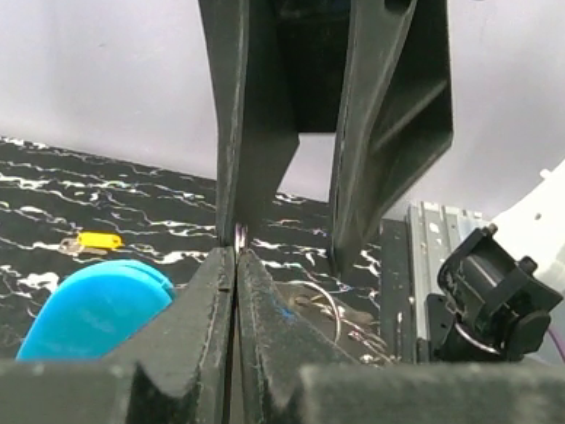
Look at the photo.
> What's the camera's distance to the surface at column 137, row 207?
0.71 meters
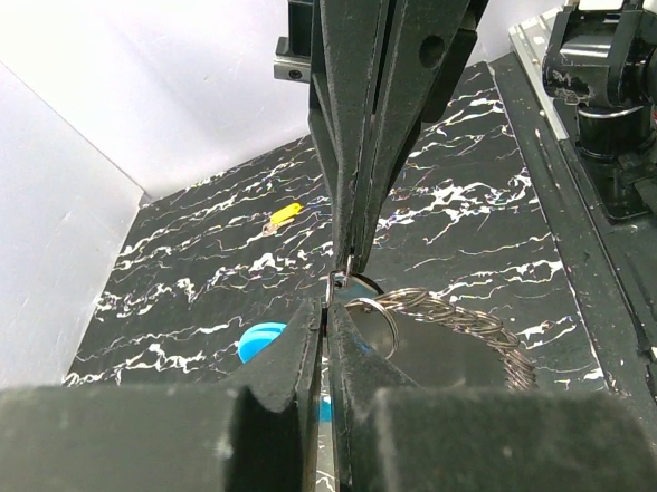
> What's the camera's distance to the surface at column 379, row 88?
0.14 meters
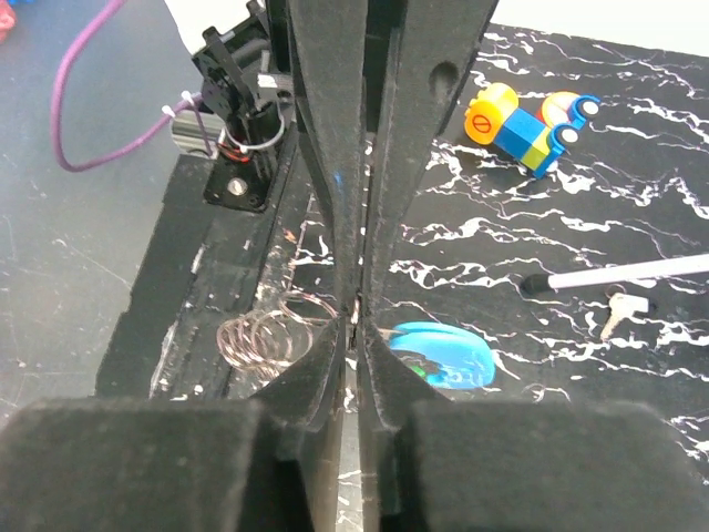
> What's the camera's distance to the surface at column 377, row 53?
0.12 meters
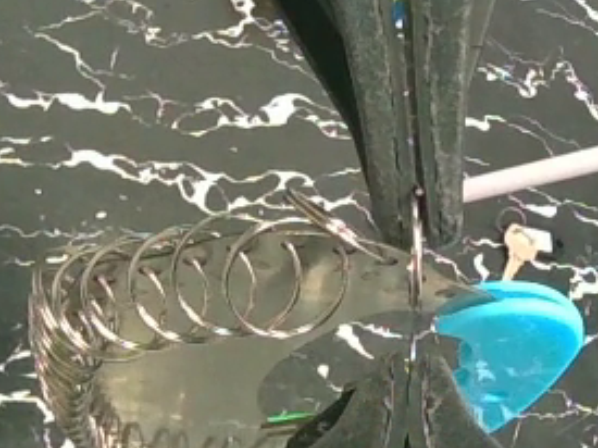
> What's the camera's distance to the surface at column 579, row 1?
0.69 meters
